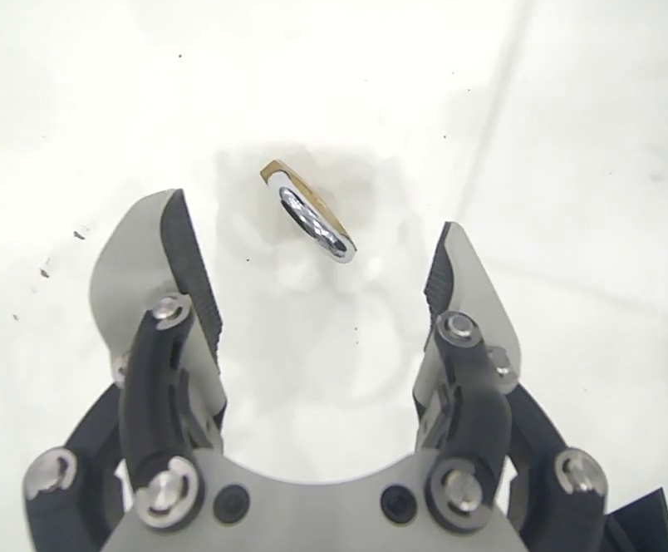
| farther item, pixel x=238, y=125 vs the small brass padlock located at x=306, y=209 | pixel x=238, y=125 |
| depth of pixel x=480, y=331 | 94 millimetres |
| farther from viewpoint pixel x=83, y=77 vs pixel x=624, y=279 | pixel x=624, y=279 |
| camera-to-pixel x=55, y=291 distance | 174 millimetres |
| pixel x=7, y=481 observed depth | 200 millimetres |
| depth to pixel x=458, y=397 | 78 millimetres |
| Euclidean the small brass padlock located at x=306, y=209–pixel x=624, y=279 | 165 millimetres |
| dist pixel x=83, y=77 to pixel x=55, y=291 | 94 millimetres |
